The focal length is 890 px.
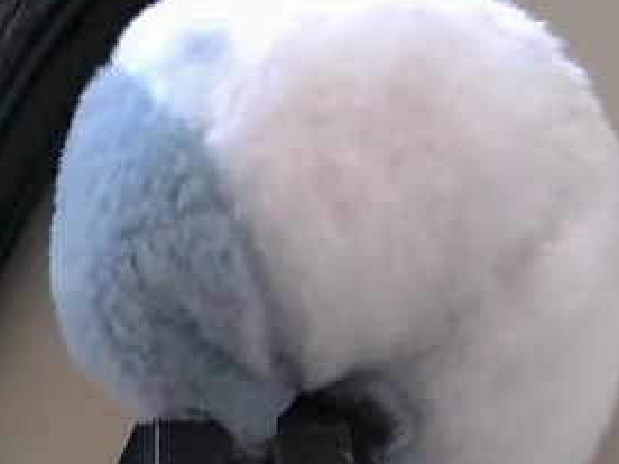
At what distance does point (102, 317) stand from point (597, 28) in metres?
0.099

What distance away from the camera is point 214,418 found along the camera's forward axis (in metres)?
0.107

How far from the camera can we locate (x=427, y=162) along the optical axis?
0.104 meters

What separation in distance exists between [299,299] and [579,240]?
0.033 metres

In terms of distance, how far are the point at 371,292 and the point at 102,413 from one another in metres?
0.077

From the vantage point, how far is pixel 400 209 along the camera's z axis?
10.3 cm

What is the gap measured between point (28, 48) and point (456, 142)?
8.9cm

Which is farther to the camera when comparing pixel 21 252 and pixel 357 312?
pixel 21 252

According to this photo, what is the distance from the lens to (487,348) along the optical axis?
0.108 meters

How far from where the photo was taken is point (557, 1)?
16.3 centimetres

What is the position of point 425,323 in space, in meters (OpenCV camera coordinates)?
(0.013, 0.011, 0.106)

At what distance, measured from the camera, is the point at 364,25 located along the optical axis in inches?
4.26

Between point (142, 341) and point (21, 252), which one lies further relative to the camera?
point (21, 252)

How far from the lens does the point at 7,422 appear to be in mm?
160

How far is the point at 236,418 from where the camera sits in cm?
10.7

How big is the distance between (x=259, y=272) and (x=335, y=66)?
0.083 feet

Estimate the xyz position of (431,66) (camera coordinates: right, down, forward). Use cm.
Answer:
(1.3, -1.9, 10.7)

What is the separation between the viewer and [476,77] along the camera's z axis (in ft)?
0.355

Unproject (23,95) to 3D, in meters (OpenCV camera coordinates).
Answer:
(-0.051, -0.025, 0.157)

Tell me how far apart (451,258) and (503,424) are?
0.023 metres
